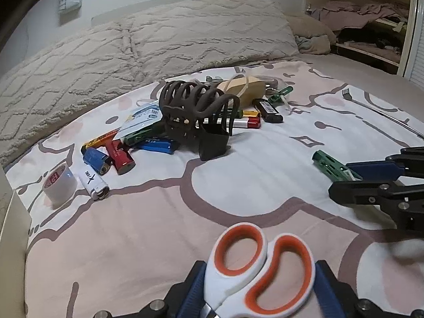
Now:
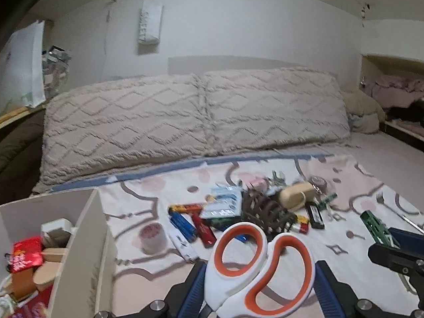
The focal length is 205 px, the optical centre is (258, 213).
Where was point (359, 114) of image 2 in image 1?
[307, 36]
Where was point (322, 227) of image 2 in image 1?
[280, 121]
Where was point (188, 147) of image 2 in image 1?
[114, 88]
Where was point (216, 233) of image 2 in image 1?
[133, 153]
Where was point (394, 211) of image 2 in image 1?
[367, 107]
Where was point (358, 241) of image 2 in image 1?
[333, 131]
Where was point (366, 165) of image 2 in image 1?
[322, 75]
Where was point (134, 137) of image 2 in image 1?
[54, 98]
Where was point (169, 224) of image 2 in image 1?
[81, 164]
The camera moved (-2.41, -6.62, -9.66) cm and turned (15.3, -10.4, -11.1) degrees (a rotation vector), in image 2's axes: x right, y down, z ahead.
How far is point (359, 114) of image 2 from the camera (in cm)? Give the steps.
Same point in image 1: (307, 36)
Lens distortion: too large to triangulate
Estimated depth ≈ 103.9 cm
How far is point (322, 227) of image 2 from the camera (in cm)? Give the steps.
Same point in image 1: (280, 121)
Lens distortion: too large to triangulate
Estimated depth ≈ 34.6 cm
